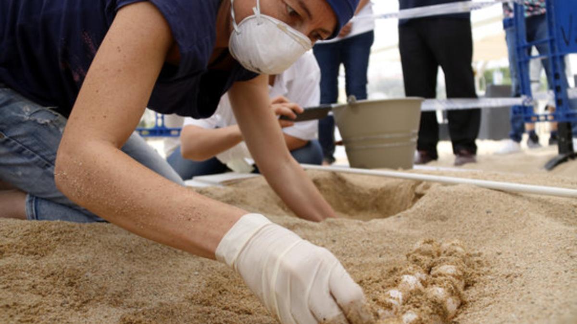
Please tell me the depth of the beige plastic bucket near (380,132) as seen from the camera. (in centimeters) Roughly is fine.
The beige plastic bucket near (380,132) sits about 252 cm away.

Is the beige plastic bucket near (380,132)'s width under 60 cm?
yes

